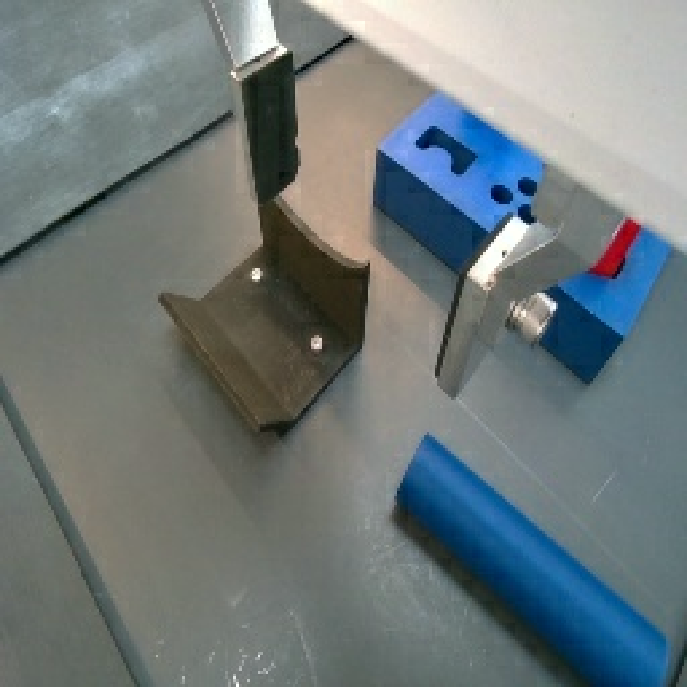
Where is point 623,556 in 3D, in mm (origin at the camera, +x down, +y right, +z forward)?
(106, 190, 274)

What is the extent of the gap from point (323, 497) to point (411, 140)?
25.0 cm

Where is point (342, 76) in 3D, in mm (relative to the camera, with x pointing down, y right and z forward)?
(-248, 8, 516)

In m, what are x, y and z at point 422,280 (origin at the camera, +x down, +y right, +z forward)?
(-0.042, 0.078, 0.375)

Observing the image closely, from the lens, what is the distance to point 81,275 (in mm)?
373

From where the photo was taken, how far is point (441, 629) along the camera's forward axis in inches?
10.02

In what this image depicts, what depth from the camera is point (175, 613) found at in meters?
0.256

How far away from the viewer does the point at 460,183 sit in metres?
0.357

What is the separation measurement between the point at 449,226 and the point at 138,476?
285 mm

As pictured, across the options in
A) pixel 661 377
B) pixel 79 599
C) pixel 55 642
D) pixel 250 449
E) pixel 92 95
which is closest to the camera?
pixel 55 642

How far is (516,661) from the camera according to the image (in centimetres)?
24.7

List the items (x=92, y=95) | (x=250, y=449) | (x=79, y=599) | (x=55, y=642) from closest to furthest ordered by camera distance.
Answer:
1. (x=55, y=642)
2. (x=79, y=599)
3. (x=250, y=449)
4. (x=92, y=95)

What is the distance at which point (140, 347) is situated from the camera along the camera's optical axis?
34.0 cm

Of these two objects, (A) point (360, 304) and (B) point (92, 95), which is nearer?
(A) point (360, 304)

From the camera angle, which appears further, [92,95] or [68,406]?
[92,95]

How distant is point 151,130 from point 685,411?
51.6 centimetres

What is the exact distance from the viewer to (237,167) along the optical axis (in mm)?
438

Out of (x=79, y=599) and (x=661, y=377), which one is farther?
(x=661, y=377)

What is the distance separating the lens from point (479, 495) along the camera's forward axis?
0.253m

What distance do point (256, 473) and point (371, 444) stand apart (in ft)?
0.276

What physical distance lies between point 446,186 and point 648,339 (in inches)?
7.70

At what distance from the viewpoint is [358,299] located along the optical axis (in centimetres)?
30.5

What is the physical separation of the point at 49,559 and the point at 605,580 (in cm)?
34.9
